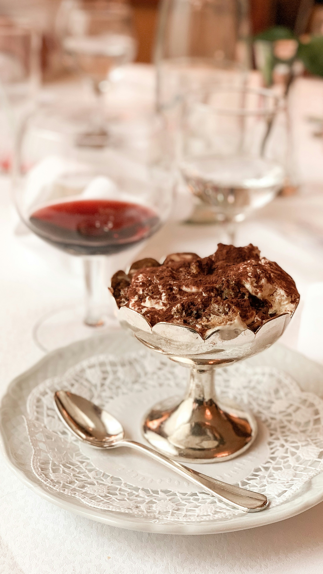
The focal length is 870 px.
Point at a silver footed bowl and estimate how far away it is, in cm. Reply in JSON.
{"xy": [199, 403], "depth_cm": 48.0}
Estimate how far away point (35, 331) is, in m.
0.59
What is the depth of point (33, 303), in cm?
63.5
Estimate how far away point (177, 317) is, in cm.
42.7
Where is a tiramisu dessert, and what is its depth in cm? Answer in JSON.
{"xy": [207, 290], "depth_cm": 43.4}
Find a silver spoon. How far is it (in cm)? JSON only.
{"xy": [114, 437], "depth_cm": 46.1}
